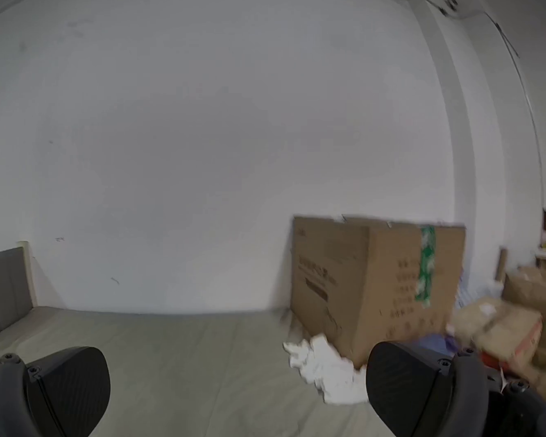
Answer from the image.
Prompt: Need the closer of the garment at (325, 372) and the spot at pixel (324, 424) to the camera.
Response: The spot at pixel (324, 424) is nearer.

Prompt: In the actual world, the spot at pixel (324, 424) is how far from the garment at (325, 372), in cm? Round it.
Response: About 18 centimeters.

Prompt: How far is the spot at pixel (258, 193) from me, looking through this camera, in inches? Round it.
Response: About 44 inches.

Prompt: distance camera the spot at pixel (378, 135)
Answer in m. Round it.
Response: That's 1.29 meters.

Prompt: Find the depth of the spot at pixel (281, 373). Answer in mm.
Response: It's roughly 632 millimeters from the lens.

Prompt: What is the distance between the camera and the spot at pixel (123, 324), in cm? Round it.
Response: It's 82 centimeters away.

